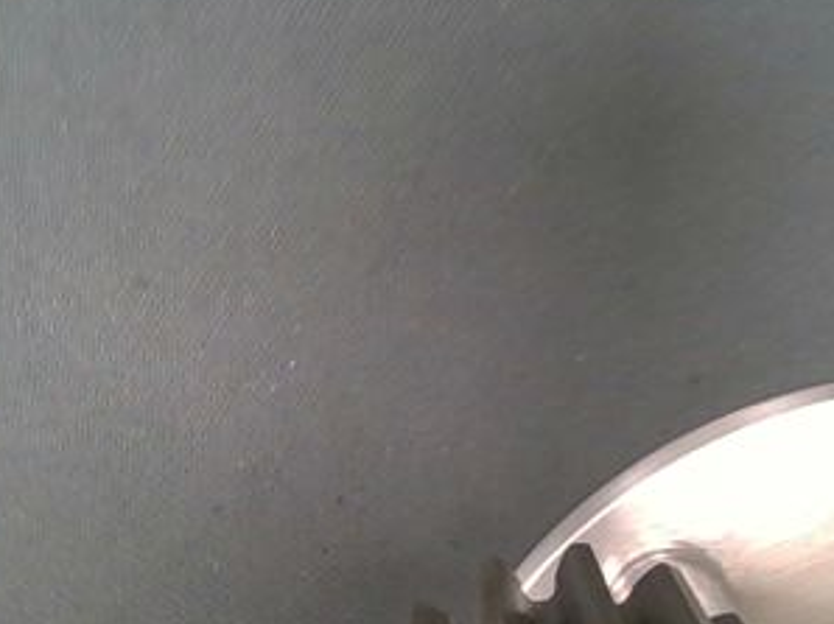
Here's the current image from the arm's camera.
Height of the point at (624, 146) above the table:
0.0 cm.
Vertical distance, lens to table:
14.3 cm.
